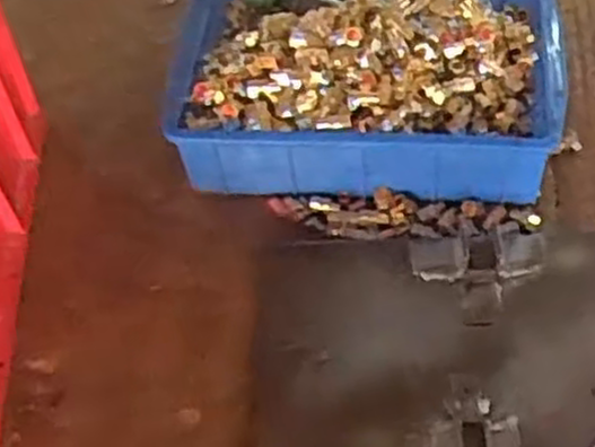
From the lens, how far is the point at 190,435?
608 millimetres

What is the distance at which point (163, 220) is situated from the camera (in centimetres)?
71.2

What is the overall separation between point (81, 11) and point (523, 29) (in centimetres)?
41.8

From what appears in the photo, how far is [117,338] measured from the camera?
0.651 metres

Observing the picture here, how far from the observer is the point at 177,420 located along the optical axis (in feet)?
2.015

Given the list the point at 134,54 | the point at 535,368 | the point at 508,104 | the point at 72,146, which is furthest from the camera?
the point at 134,54

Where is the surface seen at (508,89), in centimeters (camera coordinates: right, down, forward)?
(16.6, -10.5, 66.9)

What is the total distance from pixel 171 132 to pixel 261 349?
17.1cm

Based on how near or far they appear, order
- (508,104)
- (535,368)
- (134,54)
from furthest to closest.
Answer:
(134,54) → (508,104) → (535,368)

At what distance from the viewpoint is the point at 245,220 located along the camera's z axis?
2.330ft

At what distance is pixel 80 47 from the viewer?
844mm

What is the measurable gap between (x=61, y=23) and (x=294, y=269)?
369mm

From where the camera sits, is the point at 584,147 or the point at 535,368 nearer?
the point at 535,368

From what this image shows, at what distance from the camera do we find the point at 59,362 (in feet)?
2.109

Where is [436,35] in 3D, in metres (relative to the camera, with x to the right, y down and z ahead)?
(0.106, -0.144, 0.657)

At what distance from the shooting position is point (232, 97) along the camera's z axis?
659 mm

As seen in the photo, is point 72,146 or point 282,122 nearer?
point 282,122

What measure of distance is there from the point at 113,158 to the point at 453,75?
284 mm

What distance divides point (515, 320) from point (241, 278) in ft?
0.681

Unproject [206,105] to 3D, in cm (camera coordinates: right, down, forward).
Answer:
(-6.7, -8.8, 66.3)

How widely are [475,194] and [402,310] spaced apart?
114 mm

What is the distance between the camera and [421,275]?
0.639 metres

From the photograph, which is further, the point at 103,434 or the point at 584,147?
the point at 584,147
